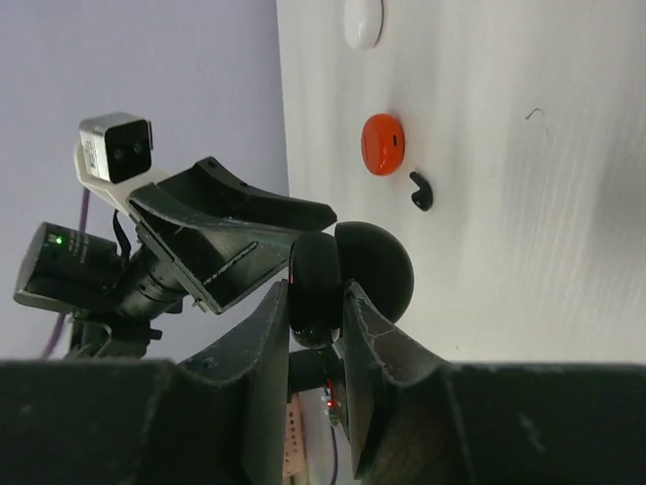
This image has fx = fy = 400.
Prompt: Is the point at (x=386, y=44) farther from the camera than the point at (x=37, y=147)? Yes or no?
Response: No.

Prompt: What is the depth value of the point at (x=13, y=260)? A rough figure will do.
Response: Approximately 29 inches.

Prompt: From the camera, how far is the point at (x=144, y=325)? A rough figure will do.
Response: The point at (x=144, y=325) sits about 14 inches away.

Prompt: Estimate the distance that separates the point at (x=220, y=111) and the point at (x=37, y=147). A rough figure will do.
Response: They're about 13 inches apart.

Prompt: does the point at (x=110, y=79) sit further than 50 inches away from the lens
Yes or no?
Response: No.

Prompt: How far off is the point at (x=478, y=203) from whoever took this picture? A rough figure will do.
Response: The camera is 9 inches from the point at (x=478, y=203).

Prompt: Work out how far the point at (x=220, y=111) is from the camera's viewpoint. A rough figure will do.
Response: It's 29 inches away.

